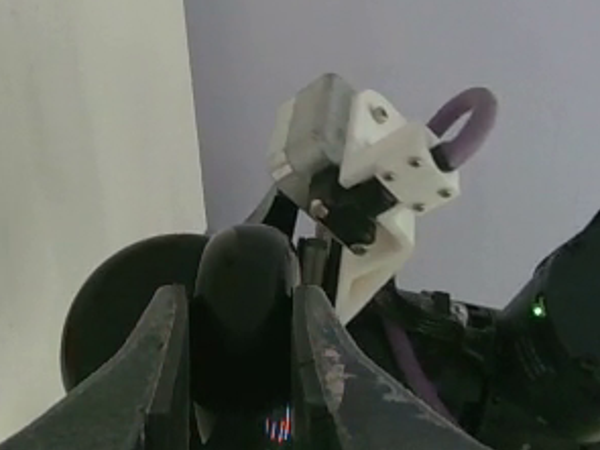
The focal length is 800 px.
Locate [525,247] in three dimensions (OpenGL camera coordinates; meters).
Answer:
(0.216, -0.021, -0.778)

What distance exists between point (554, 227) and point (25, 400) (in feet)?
1.729

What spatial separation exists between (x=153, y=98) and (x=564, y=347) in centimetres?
44.5

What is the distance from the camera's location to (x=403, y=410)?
8.8 centimetres

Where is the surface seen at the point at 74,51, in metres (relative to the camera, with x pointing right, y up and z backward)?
(-0.136, 0.104, -0.466)

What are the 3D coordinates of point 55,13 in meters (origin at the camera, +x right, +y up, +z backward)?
(-0.139, 0.121, -0.440)

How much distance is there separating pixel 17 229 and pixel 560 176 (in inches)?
20.63

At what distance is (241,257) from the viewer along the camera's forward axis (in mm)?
146

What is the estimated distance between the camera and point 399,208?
0.787 feet

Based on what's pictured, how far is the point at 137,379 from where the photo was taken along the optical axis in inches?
3.77

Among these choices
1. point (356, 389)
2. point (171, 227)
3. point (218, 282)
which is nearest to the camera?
point (356, 389)

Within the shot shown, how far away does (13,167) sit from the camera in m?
0.398

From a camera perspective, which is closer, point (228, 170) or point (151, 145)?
point (151, 145)

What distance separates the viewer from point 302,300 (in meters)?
0.130

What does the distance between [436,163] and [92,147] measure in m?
0.317

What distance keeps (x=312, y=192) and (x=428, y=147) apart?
0.036 m

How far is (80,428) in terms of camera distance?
81mm

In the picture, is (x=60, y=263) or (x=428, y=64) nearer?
(x=60, y=263)

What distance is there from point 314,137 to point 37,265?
0.250 metres

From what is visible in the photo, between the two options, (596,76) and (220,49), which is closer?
(596,76)

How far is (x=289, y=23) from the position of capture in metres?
0.740

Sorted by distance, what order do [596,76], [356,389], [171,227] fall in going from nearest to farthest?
[356,389] < [171,227] < [596,76]

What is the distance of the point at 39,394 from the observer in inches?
16.96
